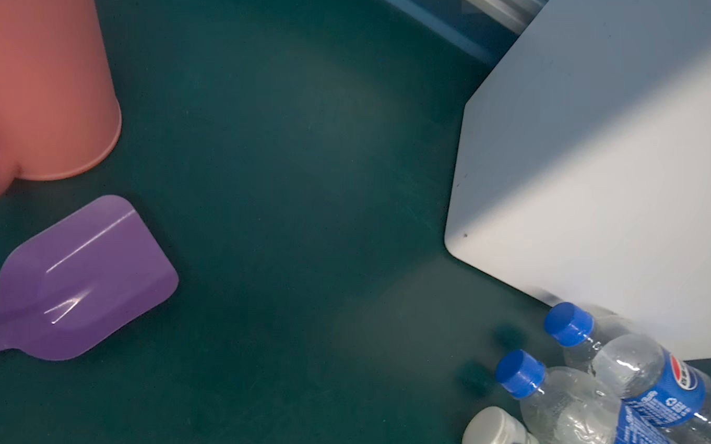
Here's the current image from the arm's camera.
I want to know how far the white-capped bottle at (492,438) is from the camera. Give it in metres. A rough figure will do.

roughly 0.23 m

What distance is the purple scoop at (82,280) from the camera at? Give it in metres. A rough figure will do.

roughly 0.18 m

What's the z-distance of pixel (410,199) from the camera? Give it in metres. A rough figure will do.

roughly 0.33 m

Is the gap between the camera and pixel (316,80) smaller than 0.54 m?

yes

What's the camera's distance to pixel (545,122)? Give it in metres. A rough figure will do.

roughly 0.26 m

